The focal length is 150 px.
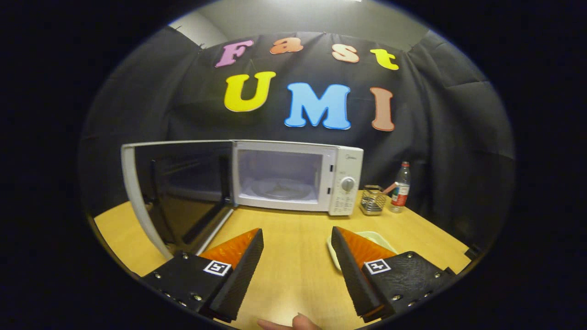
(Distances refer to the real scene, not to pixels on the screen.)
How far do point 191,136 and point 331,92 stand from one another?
34.87 inches

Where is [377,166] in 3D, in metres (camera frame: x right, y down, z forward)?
(0.429, -0.026, 0.722)

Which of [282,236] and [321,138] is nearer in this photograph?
[282,236]

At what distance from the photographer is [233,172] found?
0.422m

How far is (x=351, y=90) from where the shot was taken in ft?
2.222

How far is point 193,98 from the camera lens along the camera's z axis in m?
0.712

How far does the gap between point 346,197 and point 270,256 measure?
288 millimetres

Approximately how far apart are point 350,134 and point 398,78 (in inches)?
25.09

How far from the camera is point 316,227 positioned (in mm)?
387

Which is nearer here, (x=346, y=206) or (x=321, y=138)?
(x=346, y=206)

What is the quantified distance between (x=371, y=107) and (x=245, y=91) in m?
0.719

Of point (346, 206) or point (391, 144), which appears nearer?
point (346, 206)

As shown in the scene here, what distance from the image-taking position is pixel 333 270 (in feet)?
0.718

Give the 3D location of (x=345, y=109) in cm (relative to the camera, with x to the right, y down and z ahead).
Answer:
(25.0, -36.6, 69.7)

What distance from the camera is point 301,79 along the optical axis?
0.693 m

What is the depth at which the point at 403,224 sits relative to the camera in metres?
0.373

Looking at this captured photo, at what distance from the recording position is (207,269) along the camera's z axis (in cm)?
5.7

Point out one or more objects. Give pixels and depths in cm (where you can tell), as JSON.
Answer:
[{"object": "upright clear bottle", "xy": [401, 187]}, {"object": "round glass turntable", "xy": [280, 188]}, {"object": "round dial", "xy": [347, 184], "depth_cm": 41.1}, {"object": "microwave", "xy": [297, 177]}, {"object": "pale dish", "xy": [373, 237], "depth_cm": 30.9}, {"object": "wire mesh holder", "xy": [372, 201]}]
